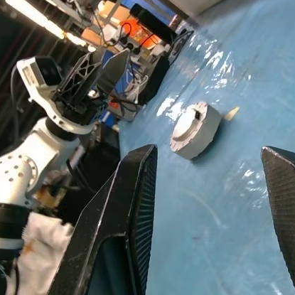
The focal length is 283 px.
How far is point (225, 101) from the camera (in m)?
0.46
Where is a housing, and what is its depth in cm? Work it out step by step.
Pixel: (194, 132)
Edge pixels: (180, 155), (209, 104)
Size in pixels = sqrt((209 - 180)^2 + (155 - 104)^2) = 59 px
True size: about 8.4 cm
Depth = focal length * true size / size in pixels = 283 * 8.4 / 59 = 40.3 cm
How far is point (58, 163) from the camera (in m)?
0.38
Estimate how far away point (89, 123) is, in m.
0.37
